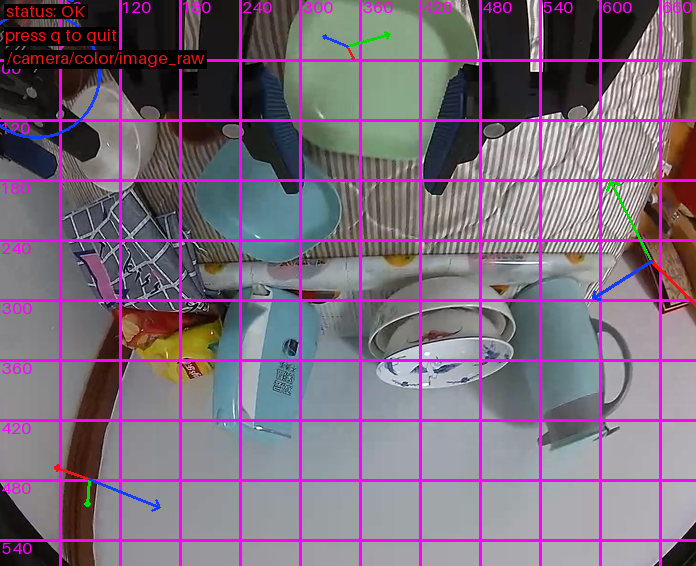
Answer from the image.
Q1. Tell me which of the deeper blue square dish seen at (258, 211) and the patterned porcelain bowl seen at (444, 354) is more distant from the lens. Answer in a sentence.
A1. For the deeper blue square dish seen at (258, 211) versus the patterned porcelain bowl seen at (444, 354), the deeper object is the patterned porcelain bowl.

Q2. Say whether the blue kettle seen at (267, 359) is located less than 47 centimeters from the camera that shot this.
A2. yes

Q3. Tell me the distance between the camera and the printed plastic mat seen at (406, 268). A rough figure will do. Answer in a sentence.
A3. From the viewpoint of this photo, the printed plastic mat seen at (406, 268) is 34 centimeters away.

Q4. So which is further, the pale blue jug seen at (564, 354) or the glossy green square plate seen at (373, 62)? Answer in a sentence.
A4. Comparing the pale blue jug seen at (564, 354) with the glossy green square plate seen at (373, 62), the object at greater depth is the pale blue jug.

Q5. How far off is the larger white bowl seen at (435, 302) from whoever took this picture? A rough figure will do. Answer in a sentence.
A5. The camera is separated from the larger white bowl seen at (435, 302) by 30 centimeters.

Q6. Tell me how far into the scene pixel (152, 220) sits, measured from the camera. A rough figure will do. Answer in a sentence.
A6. Pixel (152, 220) sits 29 centimeters from the camera.

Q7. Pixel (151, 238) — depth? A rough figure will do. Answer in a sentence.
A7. Relative to the camera, pixel (151, 238) sits at a depth of 29 centimeters.

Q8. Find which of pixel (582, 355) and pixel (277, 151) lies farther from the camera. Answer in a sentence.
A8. Comparing how far pixel (582, 355) and pixel (277, 151) are from the camera, the farther is pixel (582, 355).

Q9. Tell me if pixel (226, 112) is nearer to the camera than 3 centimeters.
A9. no

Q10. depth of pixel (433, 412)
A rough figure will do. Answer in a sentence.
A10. The estimated depth of pixel (433, 412) from the camera is 41 centimeters.

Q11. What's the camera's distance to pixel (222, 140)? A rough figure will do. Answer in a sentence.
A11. The depth of pixel (222, 140) is 25 centimeters.

